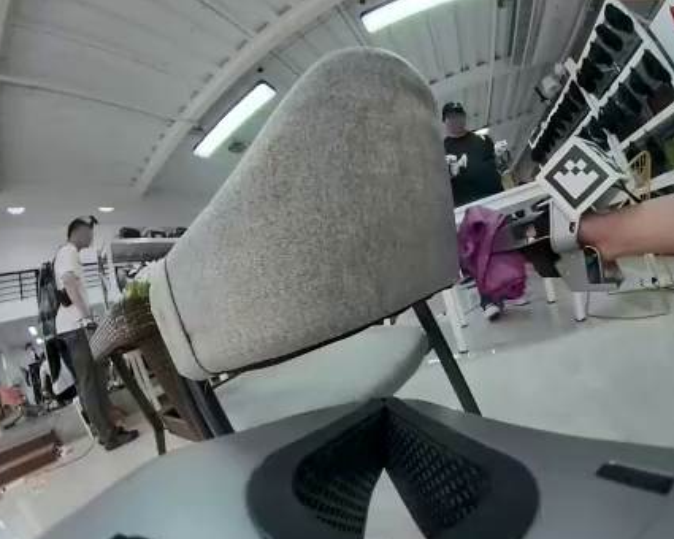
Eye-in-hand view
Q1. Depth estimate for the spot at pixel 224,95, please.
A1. 223.7 cm

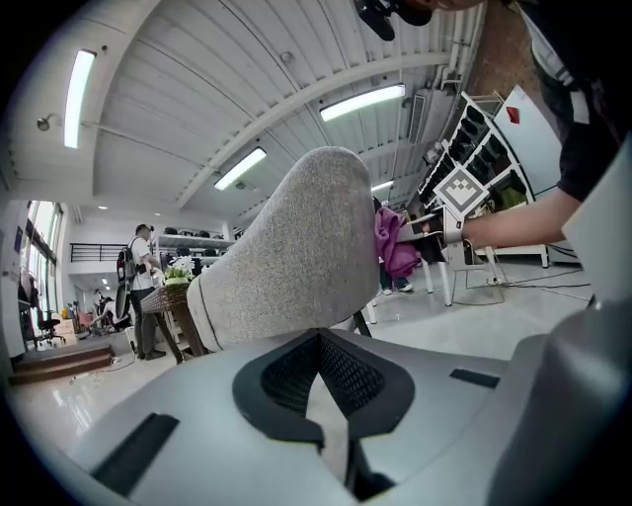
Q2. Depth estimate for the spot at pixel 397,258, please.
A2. 27.5 cm

